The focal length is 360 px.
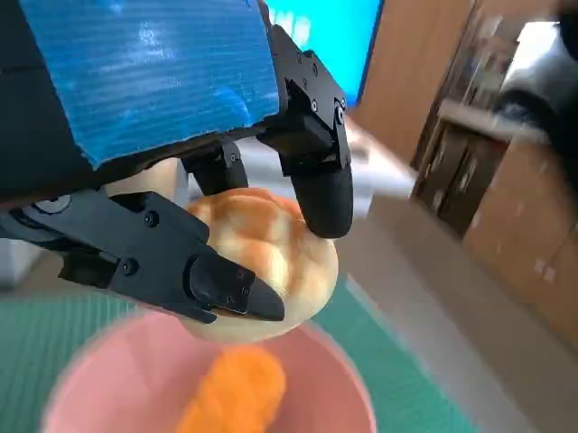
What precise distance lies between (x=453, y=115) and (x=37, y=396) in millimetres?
3015

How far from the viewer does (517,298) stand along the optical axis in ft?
6.471

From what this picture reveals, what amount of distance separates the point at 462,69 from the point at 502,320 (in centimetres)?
196.1

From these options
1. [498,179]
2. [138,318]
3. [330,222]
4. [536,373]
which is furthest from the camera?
[498,179]

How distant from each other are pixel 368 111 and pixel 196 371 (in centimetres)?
303.5

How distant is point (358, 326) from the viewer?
449 mm

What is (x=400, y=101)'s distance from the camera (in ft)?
9.708

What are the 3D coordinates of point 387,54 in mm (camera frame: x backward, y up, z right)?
(-2850, 1332, 810)

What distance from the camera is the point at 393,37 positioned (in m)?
2.796

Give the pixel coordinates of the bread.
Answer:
[263,262]

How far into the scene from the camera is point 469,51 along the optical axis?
106.34 inches

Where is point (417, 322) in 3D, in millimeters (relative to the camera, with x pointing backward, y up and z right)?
(-1644, -484, 605)

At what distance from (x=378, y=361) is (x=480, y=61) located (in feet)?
9.497

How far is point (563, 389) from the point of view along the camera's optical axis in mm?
1452

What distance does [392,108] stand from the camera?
2.993 m

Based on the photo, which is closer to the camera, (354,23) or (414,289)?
(354,23)

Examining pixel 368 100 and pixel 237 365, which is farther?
pixel 368 100

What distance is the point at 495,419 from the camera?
1255mm
